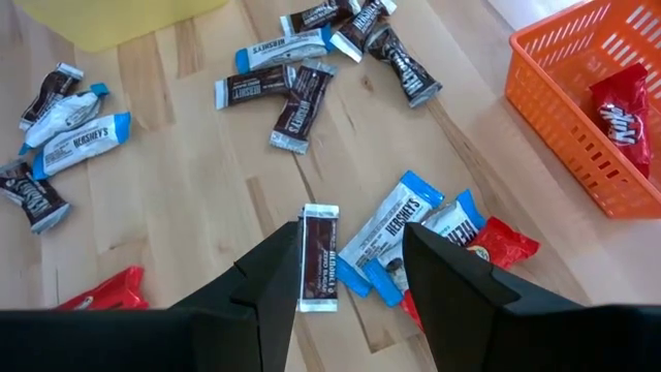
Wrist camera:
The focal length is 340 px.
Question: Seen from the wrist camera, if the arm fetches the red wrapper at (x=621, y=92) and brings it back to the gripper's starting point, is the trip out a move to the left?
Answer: no

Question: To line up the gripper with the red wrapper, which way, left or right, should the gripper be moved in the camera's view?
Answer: right

